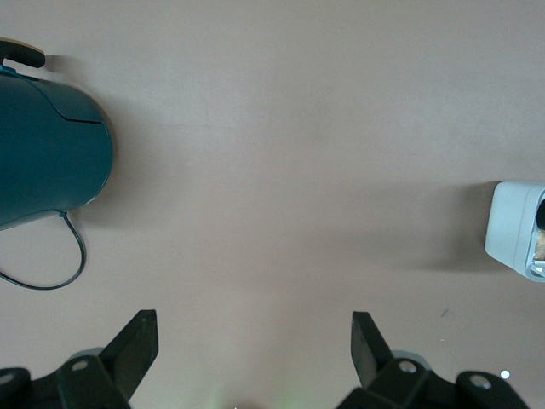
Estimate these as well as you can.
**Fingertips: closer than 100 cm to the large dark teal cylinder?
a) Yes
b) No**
a

